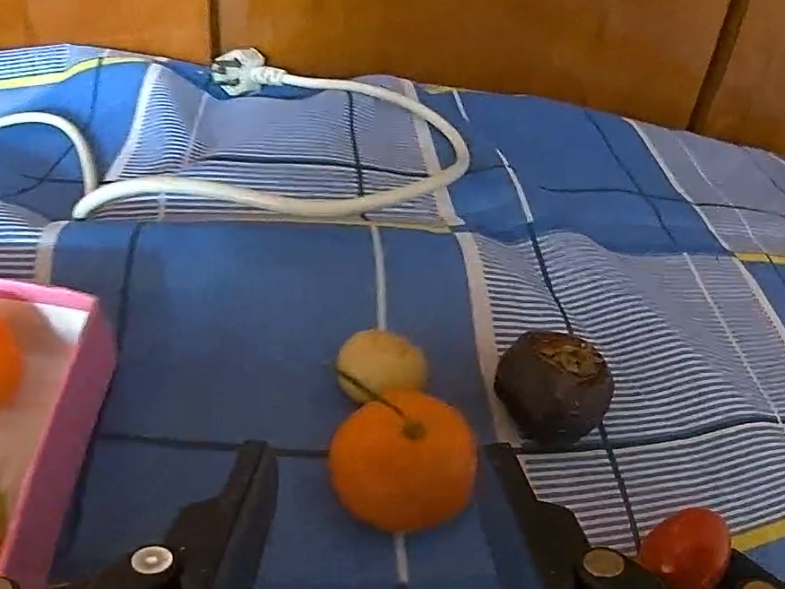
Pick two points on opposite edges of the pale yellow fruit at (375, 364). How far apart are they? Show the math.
Physical size ≈ 2.7 cm
Edge pixels: (339, 373), (422, 353)
Size in pixels = √((422 - 339)² + (373 - 353)²) = 85 px
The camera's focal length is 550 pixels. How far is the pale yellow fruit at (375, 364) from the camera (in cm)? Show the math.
Distance = focal length · physical size / size in pixels = 550 · 2.7 / 85 = 17.5 cm
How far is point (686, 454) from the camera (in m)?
0.174
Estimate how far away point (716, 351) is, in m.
0.213
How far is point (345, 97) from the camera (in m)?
0.302
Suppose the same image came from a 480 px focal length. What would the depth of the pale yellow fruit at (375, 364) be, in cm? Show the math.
Distance = focal length · physical size / size in pixels = 480 · 2.7 / 85 = 15.2 cm
